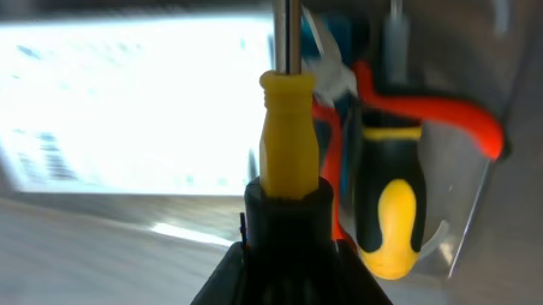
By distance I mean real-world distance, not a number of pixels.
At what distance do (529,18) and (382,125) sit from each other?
0.08 meters

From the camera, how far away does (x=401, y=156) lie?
155 mm

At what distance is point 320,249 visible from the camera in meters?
0.08

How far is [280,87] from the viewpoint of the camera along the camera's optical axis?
0.08m

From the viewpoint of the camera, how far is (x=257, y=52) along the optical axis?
5.35 inches

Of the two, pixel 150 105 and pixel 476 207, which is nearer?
pixel 150 105

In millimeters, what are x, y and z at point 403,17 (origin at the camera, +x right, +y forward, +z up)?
(57, 162, 58)

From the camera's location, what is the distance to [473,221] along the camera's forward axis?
0.19 metres

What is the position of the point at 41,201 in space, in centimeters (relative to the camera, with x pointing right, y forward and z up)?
(-12.3, 21.4, -2.6)

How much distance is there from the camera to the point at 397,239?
15.9 centimetres

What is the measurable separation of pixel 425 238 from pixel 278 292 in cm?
13.8

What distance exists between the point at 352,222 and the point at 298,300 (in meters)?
0.10

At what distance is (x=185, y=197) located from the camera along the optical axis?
202 mm

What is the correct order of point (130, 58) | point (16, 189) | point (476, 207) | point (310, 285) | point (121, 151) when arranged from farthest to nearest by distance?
point (16, 189) → point (476, 207) → point (121, 151) → point (130, 58) → point (310, 285)

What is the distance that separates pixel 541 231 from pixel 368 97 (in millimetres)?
114

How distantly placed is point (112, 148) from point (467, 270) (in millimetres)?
179

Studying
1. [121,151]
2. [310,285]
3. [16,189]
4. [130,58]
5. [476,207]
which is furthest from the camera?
[16,189]

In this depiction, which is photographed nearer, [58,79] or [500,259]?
[58,79]

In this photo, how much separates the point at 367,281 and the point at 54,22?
13.9cm

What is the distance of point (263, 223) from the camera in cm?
7.7

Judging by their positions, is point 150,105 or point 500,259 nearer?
point 150,105

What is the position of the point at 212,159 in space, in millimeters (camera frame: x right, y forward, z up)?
(-24, 161, -3)

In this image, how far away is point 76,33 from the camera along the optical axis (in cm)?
14.1
